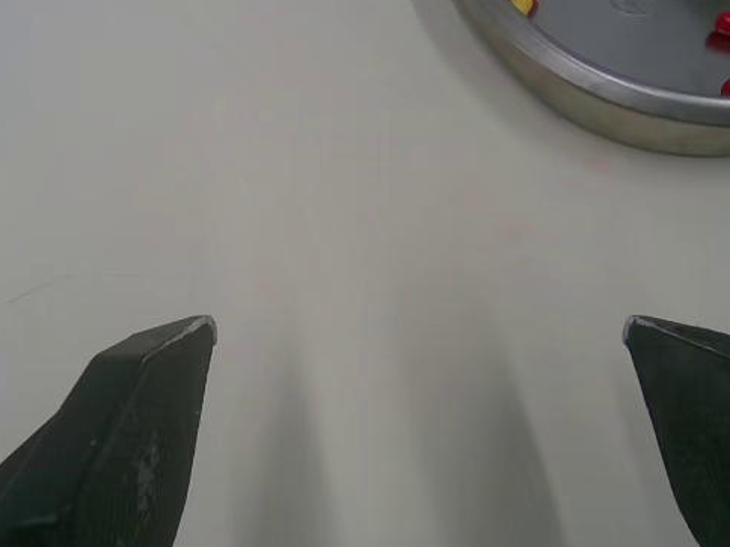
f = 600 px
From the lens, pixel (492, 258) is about 15.2 cm away.
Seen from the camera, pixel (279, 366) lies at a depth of 14.1 cm.
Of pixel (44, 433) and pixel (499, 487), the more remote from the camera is pixel (499, 487).
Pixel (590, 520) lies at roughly 12.0 cm from the camera.
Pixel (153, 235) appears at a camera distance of 16.2 cm.
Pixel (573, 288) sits 14.6 cm from the camera.
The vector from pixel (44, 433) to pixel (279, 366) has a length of 7.9 cm.
